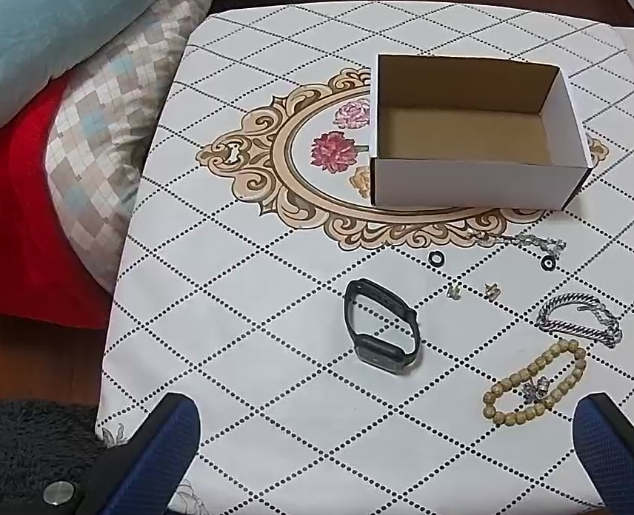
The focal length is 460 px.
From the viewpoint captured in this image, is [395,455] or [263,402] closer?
[395,455]

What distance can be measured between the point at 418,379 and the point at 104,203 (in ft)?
1.171

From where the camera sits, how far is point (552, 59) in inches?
17.57

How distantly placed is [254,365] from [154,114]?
0.345 meters

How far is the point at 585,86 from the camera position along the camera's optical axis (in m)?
0.426

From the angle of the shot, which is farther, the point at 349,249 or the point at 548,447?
the point at 349,249

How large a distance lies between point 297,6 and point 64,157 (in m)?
0.335

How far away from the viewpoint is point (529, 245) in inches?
14.27

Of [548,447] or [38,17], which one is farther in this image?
[38,17]

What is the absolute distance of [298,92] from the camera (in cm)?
45.7

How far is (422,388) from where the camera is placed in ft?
1.080

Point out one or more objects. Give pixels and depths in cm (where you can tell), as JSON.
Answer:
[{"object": "empty open cardboard box", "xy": [475, 130], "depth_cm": 41.2}, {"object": "silver link bracelet", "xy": [578, 319]}, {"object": "wooden bead bracelet", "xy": [536, 381]}, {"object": "table", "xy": [247, 322], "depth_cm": 36.7}, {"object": "thin silver chain", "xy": [528, 240]}, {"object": "black wristband", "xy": [381, 325], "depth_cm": 35.3}]

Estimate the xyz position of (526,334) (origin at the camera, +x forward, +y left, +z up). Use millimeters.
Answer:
(334, -167, -63)

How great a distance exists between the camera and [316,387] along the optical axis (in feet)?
1.116

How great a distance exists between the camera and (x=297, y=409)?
1.098ft

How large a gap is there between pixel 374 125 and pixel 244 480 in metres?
0.292

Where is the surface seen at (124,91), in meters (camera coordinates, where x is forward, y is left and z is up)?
(0.480, 0.233, 0.194)

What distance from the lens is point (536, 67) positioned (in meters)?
0.358
